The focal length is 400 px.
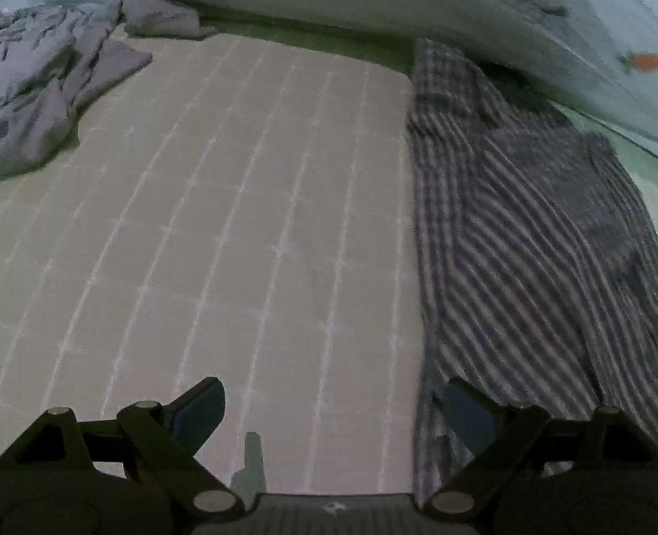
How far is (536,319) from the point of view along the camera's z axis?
20.5cm

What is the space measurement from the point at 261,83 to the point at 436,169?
0.19 metres

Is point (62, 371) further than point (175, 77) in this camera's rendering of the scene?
No

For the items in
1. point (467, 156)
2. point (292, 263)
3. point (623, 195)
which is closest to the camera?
point (292, 263)

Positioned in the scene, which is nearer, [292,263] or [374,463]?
[374,463]

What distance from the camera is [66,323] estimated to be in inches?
7.94

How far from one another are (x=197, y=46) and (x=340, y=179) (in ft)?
0.85

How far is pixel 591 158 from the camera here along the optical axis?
1.155 feet

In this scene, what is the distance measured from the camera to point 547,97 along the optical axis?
0.42 m

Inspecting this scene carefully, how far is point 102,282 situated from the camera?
22.1cm

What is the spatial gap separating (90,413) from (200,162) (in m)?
0.19

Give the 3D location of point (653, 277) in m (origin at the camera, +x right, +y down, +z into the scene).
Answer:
(0.271, 0.005, 0.255)

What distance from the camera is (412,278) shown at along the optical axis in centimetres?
25.6

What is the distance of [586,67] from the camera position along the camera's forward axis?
341 mm

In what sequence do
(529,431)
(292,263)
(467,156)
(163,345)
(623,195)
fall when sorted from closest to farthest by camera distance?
(529,431)
(163,345)
(292,263)
(467,156)
(623,195)

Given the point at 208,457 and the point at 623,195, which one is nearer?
the point at 208,457

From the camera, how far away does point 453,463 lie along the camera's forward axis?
0.583 ft

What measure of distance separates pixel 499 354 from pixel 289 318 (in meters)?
0.12

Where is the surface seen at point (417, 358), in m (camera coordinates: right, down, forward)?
(0.051, 0.053, 0.225)

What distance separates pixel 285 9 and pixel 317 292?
0.35 metres

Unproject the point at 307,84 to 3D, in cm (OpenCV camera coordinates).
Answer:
(-2.2, -18.0, 36.6)

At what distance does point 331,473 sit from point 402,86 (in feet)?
1.22

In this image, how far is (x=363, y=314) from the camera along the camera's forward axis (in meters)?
0.24
